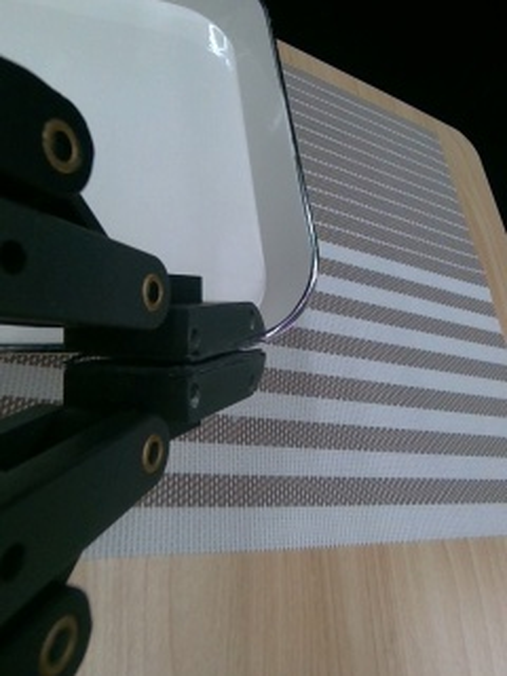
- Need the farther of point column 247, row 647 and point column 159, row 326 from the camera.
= point column 247, row 647
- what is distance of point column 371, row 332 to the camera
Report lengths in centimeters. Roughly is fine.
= 24
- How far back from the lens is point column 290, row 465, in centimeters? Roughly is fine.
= 19
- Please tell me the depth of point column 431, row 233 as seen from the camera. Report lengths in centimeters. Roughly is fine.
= 31
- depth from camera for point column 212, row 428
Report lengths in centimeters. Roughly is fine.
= 18
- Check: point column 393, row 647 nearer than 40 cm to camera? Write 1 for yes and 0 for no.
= 1
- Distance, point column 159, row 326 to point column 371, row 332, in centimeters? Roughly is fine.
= 18
